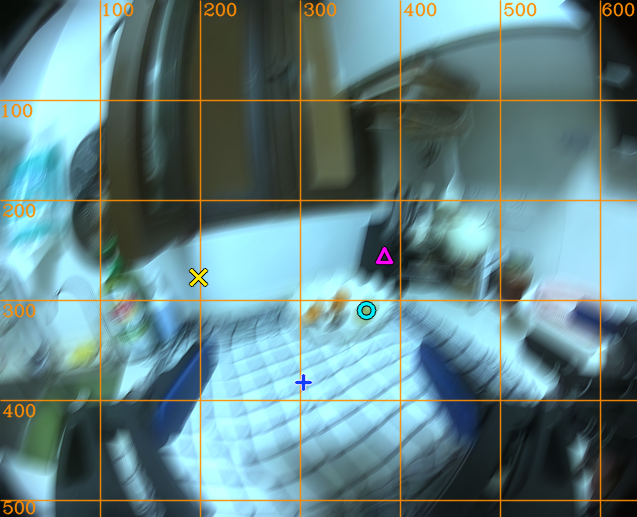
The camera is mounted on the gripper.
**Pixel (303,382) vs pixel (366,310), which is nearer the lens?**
Pixel (303,382) sits closer.

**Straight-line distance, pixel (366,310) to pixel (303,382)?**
I'd say 24.7 cm.

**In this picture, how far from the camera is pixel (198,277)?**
It's about 62.4 cm away.

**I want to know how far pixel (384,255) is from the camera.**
Roughly 65.5 cm from the viewpoint.

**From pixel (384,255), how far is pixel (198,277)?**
Best guess: 52.1 cm.

